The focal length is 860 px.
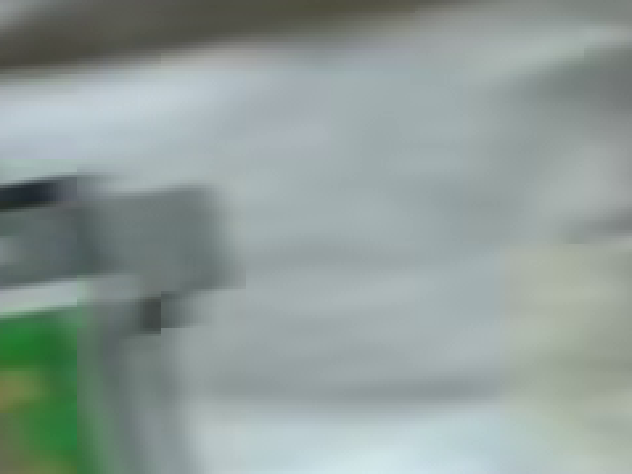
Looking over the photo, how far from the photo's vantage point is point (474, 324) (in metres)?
0.249

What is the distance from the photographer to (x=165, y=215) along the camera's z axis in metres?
0.250

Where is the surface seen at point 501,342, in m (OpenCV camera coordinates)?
(0.055, 0.031, 0.250)

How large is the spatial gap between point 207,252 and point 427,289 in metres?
0.064

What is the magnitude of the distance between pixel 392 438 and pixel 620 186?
0.102m

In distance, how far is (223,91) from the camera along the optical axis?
0.777ft

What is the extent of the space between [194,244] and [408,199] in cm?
6.3

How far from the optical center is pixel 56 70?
241mm

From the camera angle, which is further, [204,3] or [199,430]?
[199,430]

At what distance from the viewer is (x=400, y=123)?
0.766 ft

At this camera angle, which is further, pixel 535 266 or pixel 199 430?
pixel 199 430

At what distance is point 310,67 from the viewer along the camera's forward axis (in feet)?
0.761

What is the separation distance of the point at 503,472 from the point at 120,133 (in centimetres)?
15.3

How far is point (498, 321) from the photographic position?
0.249m

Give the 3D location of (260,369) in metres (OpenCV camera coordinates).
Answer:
(-0.016, 0.039, 0.262)

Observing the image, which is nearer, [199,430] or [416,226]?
[416,226]

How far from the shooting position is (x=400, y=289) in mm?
249

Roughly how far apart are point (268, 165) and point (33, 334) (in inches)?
3.50

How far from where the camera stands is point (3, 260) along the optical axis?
0.260 meters

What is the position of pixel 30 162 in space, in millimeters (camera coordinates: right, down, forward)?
(-79, -21, 250)

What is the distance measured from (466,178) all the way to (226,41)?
7.5cm
